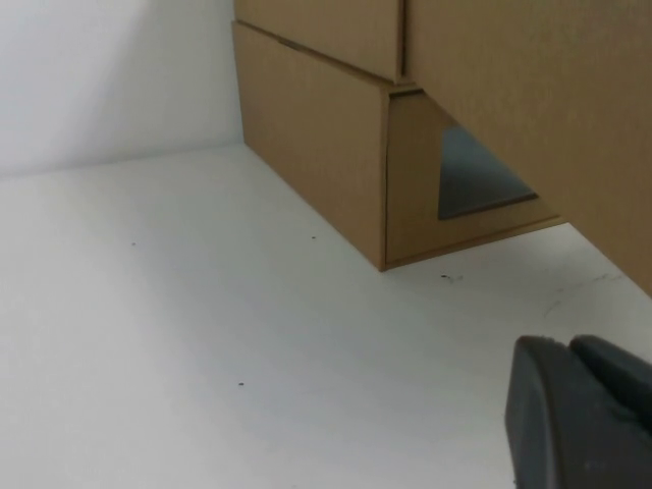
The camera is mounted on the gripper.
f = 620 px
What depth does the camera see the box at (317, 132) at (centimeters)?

53.9 cm.

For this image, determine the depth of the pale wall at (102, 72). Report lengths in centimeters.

65.8 cm.

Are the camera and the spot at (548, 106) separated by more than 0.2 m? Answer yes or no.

Yes.

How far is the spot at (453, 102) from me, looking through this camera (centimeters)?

37.6 cm.

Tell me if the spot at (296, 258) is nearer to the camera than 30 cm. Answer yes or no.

No.

